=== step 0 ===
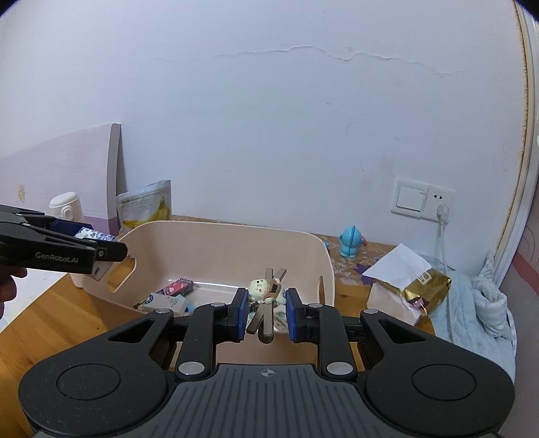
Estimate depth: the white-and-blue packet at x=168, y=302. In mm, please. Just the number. 332
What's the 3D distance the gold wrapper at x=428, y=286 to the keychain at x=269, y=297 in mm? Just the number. 329
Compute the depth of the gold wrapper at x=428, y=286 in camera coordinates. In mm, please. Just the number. 341
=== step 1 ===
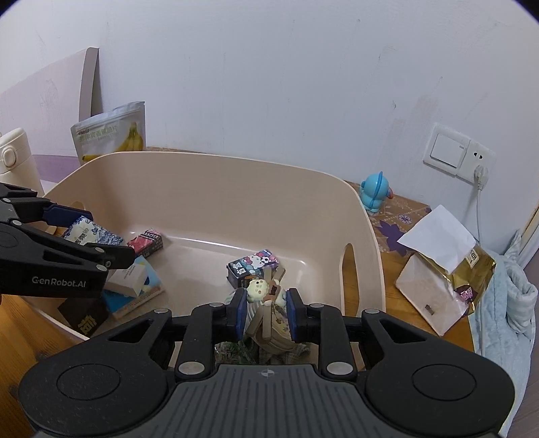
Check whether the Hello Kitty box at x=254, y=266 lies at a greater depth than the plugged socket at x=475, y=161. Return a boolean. false
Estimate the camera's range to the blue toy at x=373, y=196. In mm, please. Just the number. 391
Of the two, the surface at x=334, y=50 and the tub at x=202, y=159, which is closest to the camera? tub at x=202, y=159
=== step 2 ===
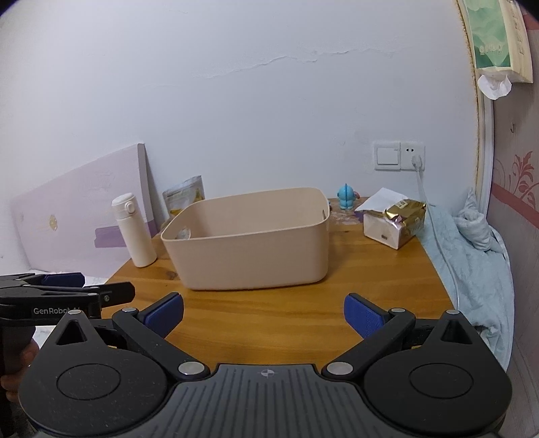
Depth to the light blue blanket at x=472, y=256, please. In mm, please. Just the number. 450
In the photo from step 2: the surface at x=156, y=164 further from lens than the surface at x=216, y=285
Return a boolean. true
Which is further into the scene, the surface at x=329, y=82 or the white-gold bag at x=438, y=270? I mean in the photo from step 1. surface at x=329, y=82
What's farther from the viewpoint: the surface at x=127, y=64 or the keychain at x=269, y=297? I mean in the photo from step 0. surface at x=127, y=64
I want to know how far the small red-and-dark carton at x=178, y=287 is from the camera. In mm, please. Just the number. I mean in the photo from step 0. 387
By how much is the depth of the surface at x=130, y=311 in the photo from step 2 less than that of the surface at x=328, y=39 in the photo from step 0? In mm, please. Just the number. 337
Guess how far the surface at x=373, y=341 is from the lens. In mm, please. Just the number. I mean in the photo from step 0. 72
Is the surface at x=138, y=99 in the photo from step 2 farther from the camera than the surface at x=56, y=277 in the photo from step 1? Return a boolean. true
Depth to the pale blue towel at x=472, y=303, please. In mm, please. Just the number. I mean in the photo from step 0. 381
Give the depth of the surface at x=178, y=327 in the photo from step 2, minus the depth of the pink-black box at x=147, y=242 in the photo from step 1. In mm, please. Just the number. 107
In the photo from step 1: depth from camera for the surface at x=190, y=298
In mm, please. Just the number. 252
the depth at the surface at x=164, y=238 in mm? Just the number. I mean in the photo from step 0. 404
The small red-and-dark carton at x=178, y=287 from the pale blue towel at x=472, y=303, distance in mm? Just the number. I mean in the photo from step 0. 570
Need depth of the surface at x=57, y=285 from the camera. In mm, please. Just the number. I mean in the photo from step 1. 89
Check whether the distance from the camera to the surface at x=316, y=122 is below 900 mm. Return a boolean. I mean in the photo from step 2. true
